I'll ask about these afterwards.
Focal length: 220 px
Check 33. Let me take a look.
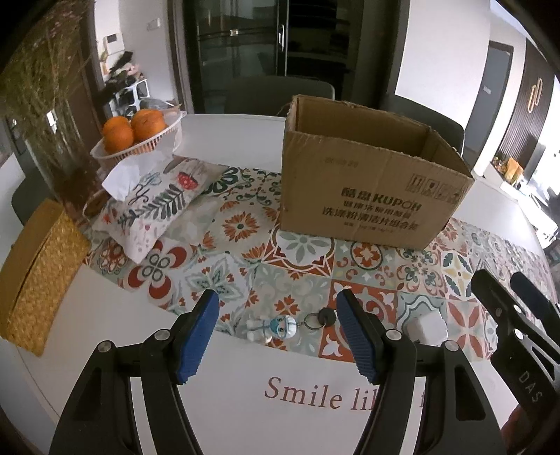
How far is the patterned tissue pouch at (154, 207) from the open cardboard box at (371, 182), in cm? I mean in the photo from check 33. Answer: 27.8 cm.
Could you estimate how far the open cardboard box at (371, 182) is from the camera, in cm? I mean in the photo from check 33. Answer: 20.7 cm.
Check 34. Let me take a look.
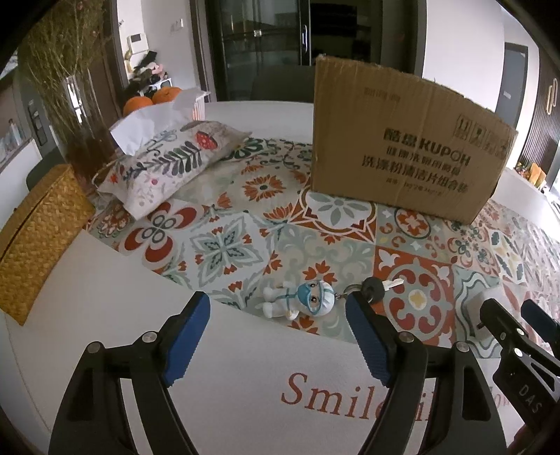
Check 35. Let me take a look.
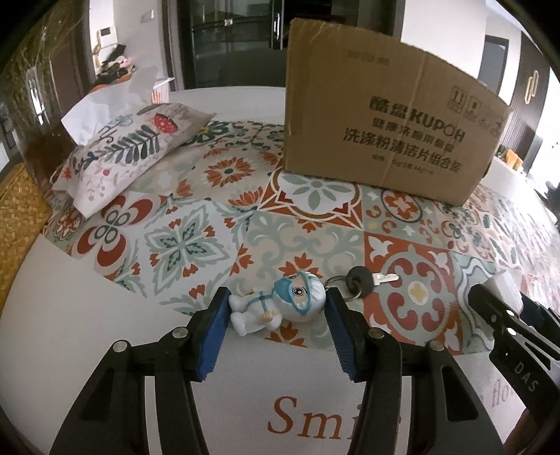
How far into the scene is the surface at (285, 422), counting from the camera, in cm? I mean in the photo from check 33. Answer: 15.7 cm.
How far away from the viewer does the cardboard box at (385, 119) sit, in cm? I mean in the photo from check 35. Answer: 14.3 cm.
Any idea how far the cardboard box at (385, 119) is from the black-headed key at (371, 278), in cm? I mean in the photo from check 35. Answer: 12.9 cm.
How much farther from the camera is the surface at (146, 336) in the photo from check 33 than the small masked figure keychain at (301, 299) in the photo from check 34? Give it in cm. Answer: 6.4 cm.
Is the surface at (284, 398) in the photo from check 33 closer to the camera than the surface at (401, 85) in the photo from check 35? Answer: No.
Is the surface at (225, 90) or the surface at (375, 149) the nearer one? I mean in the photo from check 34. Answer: The surface at (375, 149).
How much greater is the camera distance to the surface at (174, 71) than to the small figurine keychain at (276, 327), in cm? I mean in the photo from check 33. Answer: 93.4 cm.
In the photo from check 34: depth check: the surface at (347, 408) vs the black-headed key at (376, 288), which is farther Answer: The black-headed key at (376, 288).
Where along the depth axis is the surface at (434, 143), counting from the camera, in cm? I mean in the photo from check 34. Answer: 15.0 cm.
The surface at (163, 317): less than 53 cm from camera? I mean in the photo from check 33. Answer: Yes.
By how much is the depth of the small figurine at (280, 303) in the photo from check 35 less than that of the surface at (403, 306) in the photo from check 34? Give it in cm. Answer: 4.9 cm.
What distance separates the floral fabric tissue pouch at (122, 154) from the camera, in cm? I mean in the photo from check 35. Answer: 17.3 cm.
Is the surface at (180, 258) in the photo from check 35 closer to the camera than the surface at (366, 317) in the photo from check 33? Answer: No.
